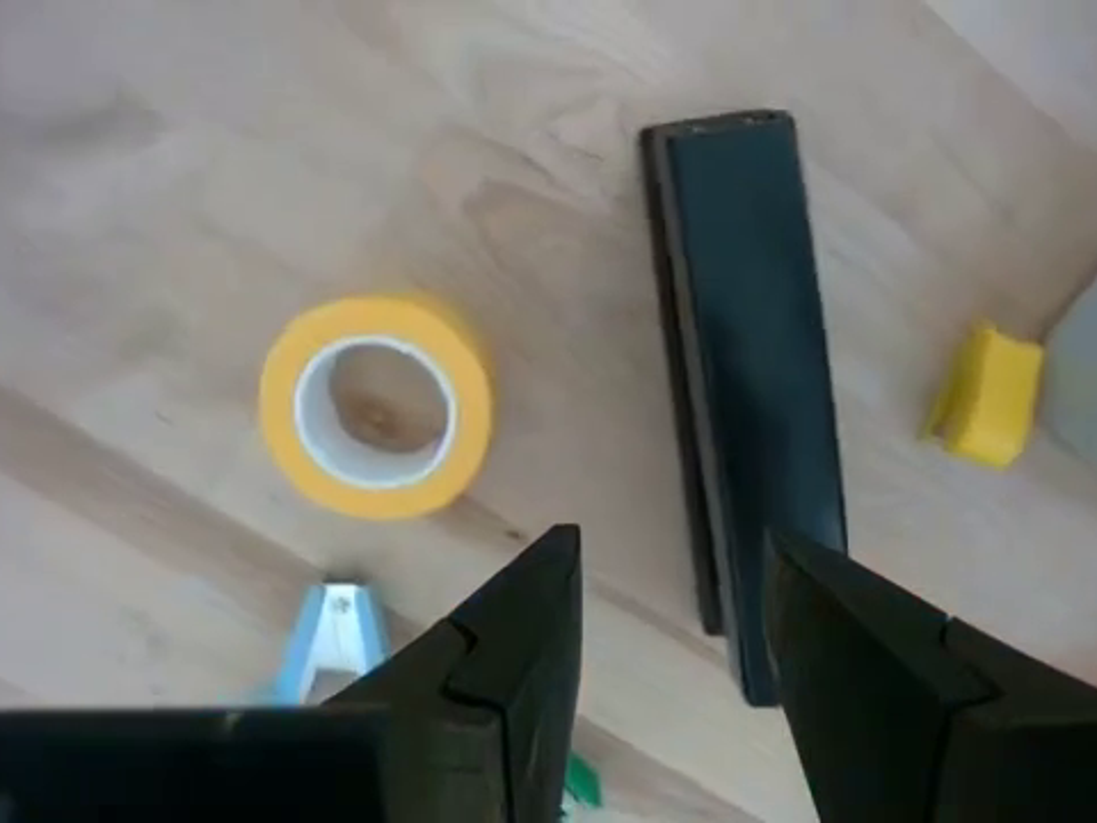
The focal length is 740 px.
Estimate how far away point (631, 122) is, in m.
0.203
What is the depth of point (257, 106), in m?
0.201
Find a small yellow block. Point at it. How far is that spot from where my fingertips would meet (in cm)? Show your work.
Where the fingertips would meet: at (666, 548), depth ≈ 11.0 cm
Small yellow block: at (981, 421), depth ≈ 20.9 cm
Ahead = object depth - fingertip depth = 20.9 - 11.0 = 9.9 cm
Right of the fingertips ≈ 9.9 cm
Down from the fingertips ≈ -1.8 cm
Total distance = sqrt(ahead^2 + right^2 + down^2) = sqrt(9.9^2 + 9.9^2 + (-1.8)^2) = 14.1 cm
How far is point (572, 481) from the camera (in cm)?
23.2
